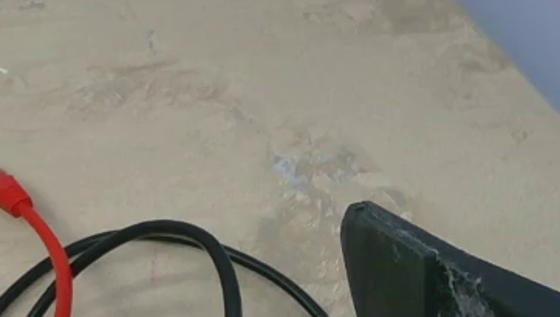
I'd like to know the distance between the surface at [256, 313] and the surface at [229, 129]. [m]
0.108 meters.
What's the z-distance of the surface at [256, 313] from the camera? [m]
0.279 meters.
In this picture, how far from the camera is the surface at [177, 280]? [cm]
28.4 centimeters.
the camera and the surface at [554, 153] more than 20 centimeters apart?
Yes.
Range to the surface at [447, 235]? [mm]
319 millimeters.
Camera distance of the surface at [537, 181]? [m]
0.349 meters.
